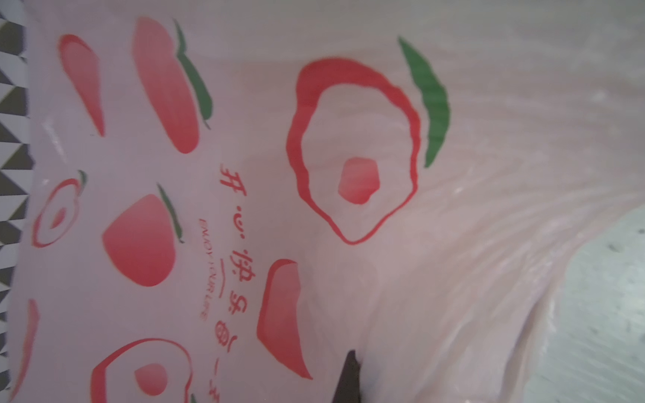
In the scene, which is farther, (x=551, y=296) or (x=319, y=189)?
(x=319, y=189)

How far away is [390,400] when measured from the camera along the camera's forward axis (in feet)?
0.361

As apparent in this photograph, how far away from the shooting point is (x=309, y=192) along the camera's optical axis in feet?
0.491

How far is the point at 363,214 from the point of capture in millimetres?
134

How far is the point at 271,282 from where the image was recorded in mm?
168

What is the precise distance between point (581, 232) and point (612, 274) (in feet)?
0.056

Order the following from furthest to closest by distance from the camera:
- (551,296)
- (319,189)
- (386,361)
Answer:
(319,189), (386,361), (551,296)

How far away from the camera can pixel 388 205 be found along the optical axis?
0.128m

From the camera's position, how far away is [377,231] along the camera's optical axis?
0.131m

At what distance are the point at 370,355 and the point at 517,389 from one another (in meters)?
0.070

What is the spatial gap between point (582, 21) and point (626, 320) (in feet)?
0.345

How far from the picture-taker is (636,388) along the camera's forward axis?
0.244ft

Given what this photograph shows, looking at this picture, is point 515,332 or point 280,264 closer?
point 515,332

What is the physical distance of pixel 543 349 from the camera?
9.7 centimetres

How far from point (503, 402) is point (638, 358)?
56 mm

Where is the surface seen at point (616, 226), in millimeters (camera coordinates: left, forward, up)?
(-113, 82, -8)

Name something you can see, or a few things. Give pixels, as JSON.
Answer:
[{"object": "pink plastic bag", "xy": [241, 131]}]

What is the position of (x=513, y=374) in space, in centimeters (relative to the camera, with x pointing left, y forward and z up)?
(-9.0, 10.3, -7.6)
